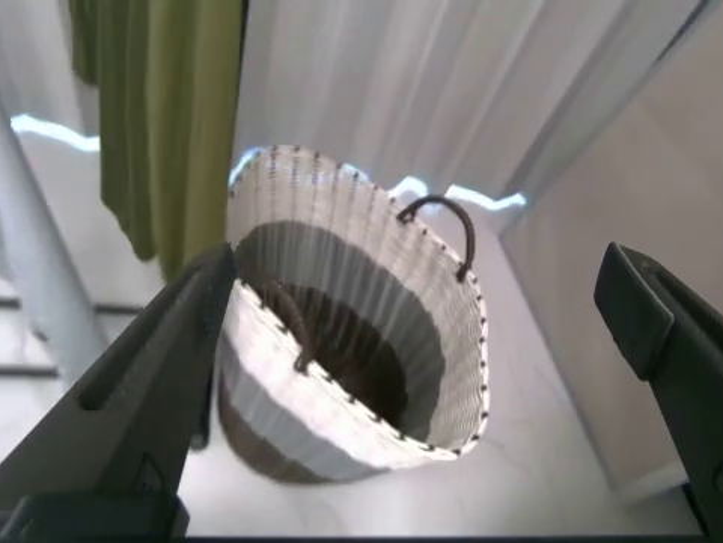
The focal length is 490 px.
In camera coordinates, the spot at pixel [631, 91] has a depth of 1.2 m.
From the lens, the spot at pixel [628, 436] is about 1.1 m away.
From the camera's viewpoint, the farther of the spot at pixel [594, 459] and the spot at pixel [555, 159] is the spot at pixel [555, 159].
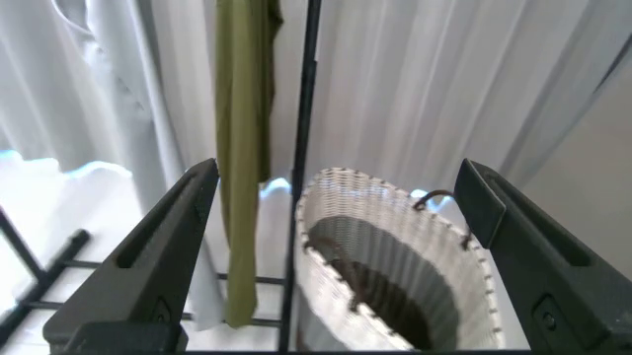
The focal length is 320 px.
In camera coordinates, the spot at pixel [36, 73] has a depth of 1.2 m.
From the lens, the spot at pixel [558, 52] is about 1.2 m away.
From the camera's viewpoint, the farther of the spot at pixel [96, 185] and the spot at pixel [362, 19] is the spot at pixel [96, 185].
